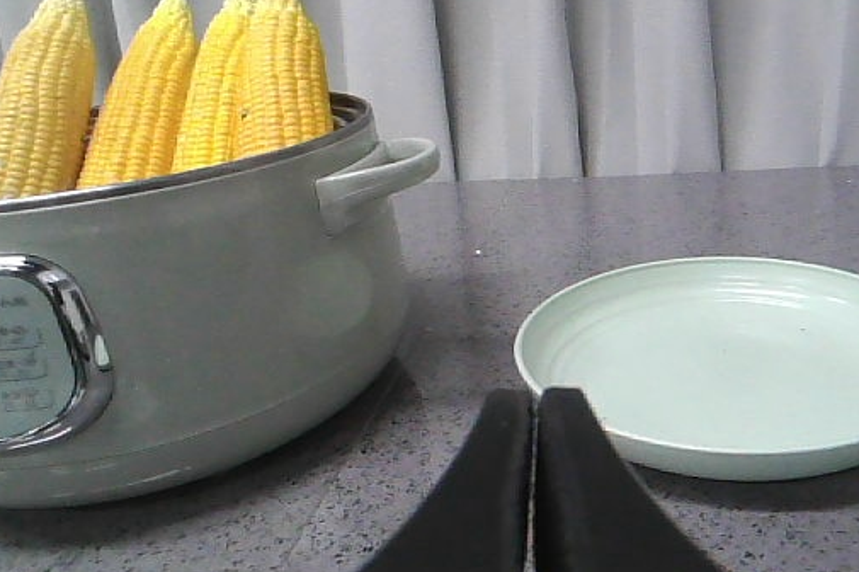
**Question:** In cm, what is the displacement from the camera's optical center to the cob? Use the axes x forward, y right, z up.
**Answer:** (41.5, -12.2, 7.3)

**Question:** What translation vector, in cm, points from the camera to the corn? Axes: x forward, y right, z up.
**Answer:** (43.7, -20.8, 4.8)

